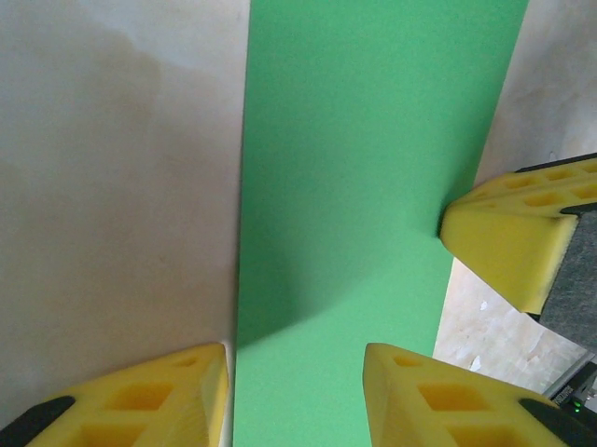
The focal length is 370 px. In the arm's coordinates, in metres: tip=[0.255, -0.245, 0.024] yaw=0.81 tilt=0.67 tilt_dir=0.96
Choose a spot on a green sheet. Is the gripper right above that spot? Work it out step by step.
Green sheet: at (371, 95)
Going straight down, the gripper lands at: (271, 339)
Offset right in the picture: about 0.031 m
Offset up in the picture: about 0.064 m
Picture right, in the arm's axes = (cos(yaw), sin(yaw)) = (cos(0.81), sin(0.81)) = (0.689, 0.724)
Picture up, in the arm's axes = (-sin(yaw), cos(yaw)) = (-0.724, 0.689)
Move = offset right * picture right + offset up * picture up = 0.031 * (0.689, 0.724) + 0.064 * (-0.724, 0.689) = (-0.025, 0.067) m
Target = tip + move = (0.255, -0.245) + (-0.025, 0.067) = (0.230, -0.178) m
Distance to move = sqrt((-0.025)^2 + 0.067^2) = 0.072 m
Lined up (within 0.02 m)? 0.072 >= 0.02, so no
